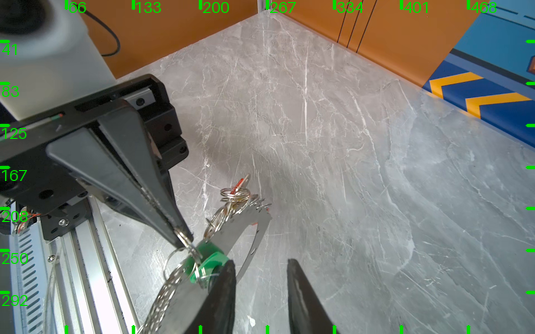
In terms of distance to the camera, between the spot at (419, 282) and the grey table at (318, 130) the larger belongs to the grey table at (318, 130).
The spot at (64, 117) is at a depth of 11 centimeters.
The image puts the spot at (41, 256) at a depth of 30 centimeters.
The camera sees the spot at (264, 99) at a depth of 46 centimeters.
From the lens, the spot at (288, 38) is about 60 centimeters away.
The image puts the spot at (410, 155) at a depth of 37 centimeters.
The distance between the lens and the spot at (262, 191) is 35 centimeters.
